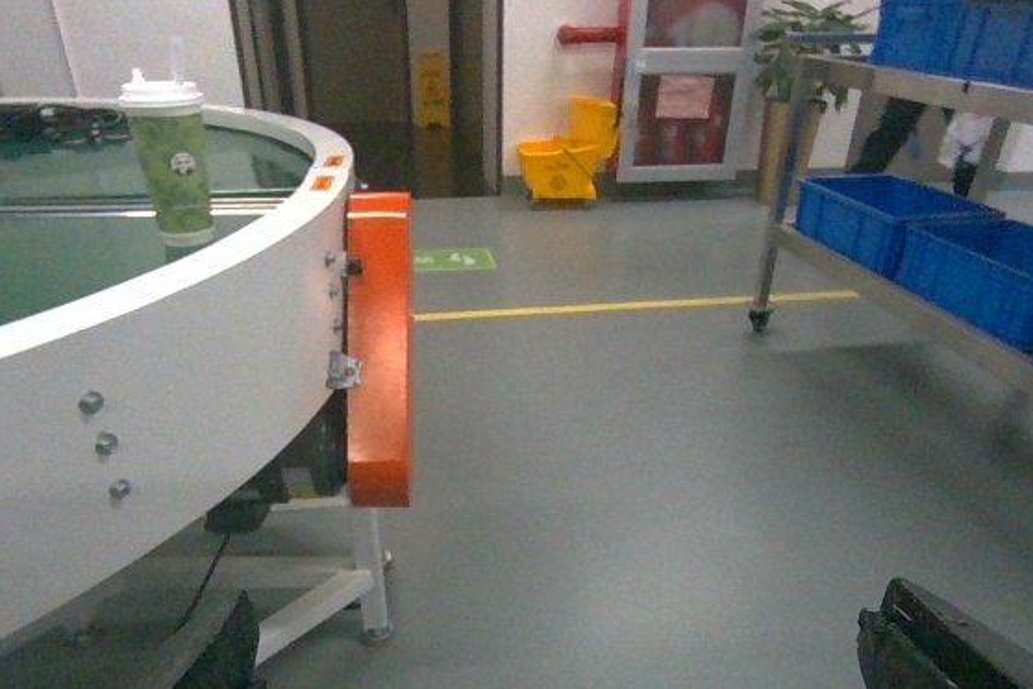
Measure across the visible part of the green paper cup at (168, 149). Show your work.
Real span ~ 7.9 cm
Edges: (137, 160), (204, 138)
Span in the image = sqrt((204 - 137)**2 + (160 - 138)**2) = 71 px
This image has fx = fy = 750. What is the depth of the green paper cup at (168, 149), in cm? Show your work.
Depth = focal length * real span / span in the image = 750 * 7.9 / 71 = 83.5 cm
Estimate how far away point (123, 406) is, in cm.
65.6
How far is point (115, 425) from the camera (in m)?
0.65
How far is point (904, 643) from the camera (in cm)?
9.4
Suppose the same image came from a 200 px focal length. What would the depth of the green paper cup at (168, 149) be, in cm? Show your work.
Depth = focal length * real span / span in the image = 200 * 7.9 / 71 = 22.3 cm
